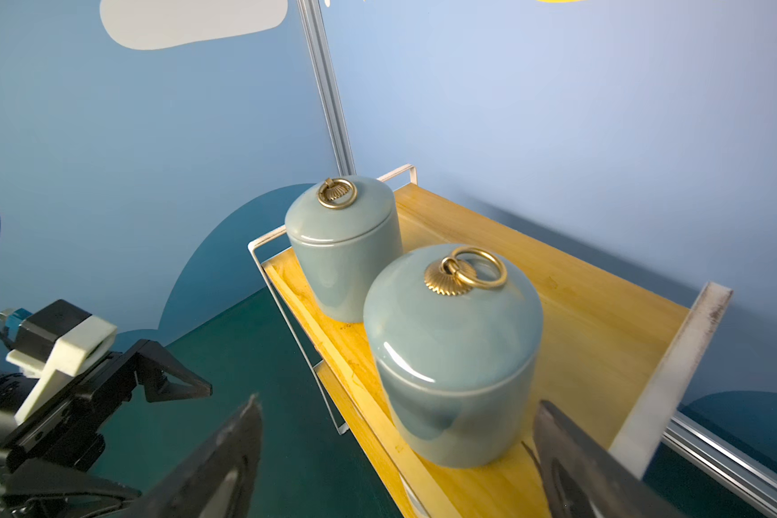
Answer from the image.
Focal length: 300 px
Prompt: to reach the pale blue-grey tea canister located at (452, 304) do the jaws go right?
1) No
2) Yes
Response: 2) Yes

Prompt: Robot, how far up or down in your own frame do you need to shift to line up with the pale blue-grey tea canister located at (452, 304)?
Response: 0.8 in up

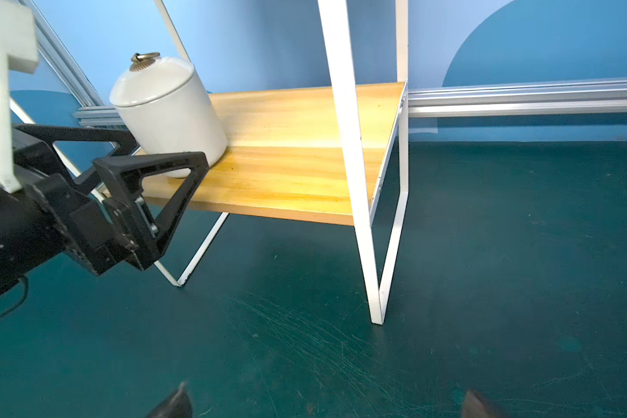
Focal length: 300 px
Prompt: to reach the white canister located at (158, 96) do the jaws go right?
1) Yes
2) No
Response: 2) No

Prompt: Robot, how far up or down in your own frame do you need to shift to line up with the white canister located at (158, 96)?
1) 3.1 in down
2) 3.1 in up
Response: 2) 3.1 in up

